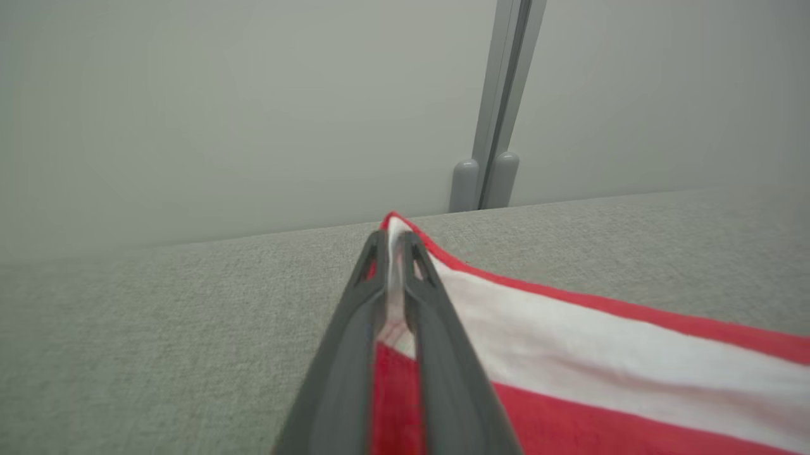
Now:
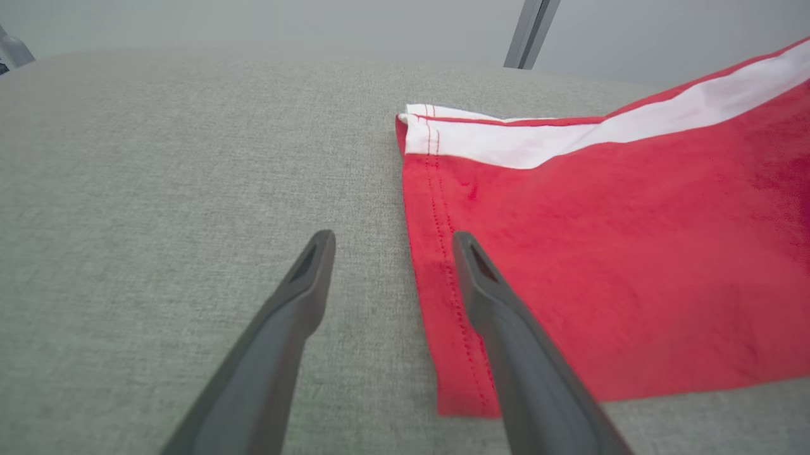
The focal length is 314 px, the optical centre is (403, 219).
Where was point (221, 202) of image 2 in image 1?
out of view
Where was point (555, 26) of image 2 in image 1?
[528, 104]
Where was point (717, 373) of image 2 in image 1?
out of view
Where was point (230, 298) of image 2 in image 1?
out of view
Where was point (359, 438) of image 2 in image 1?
out of view
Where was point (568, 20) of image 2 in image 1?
[543, 95]
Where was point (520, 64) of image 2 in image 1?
[493, 152]
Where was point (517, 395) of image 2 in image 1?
on the gripper
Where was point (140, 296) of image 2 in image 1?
out of view
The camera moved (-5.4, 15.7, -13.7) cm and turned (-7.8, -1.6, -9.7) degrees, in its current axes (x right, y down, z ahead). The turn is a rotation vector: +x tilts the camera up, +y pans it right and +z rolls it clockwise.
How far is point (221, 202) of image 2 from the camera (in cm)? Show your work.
Match in image 1: out of view, so can't triangulate
Depth ≈ 15.3 cm
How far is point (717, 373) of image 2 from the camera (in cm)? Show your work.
Match in image 1: out of view, so can't triangulate
Depth ≈ 11.1 cm
